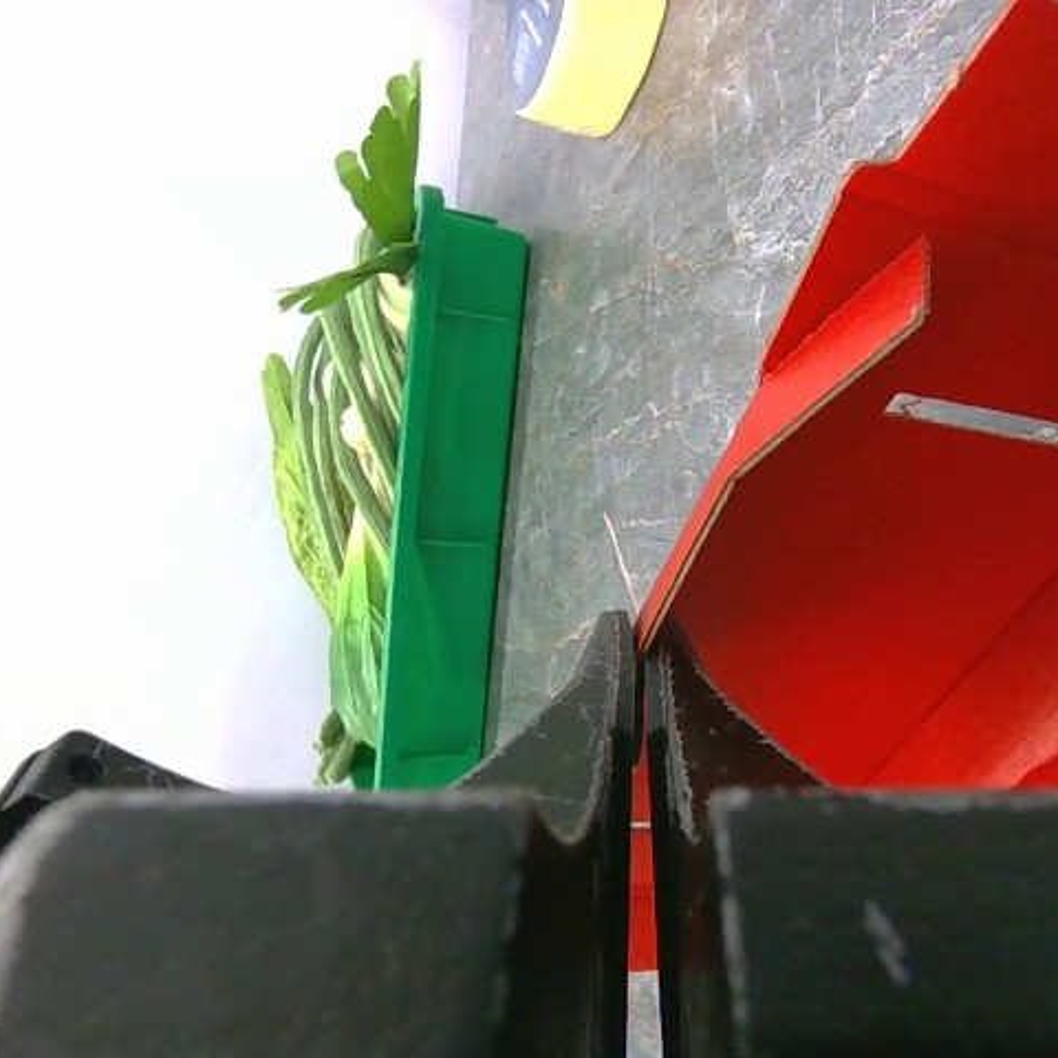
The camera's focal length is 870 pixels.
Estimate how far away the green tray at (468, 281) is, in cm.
49.9
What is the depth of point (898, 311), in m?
0.10
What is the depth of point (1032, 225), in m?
0.10
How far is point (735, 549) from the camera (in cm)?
13.5
